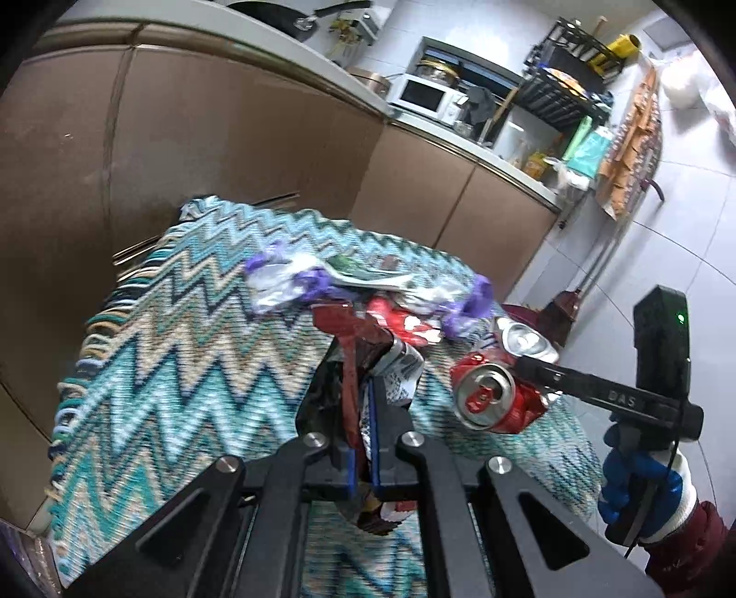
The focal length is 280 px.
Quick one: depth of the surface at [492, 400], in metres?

0.200 m

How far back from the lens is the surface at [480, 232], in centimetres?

121.1 cm

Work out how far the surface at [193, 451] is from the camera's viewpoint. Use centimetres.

14.5 cm

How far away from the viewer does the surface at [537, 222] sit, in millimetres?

1090 mm

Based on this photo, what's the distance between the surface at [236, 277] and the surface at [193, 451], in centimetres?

20.8 cm

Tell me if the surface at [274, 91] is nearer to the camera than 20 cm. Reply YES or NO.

NO

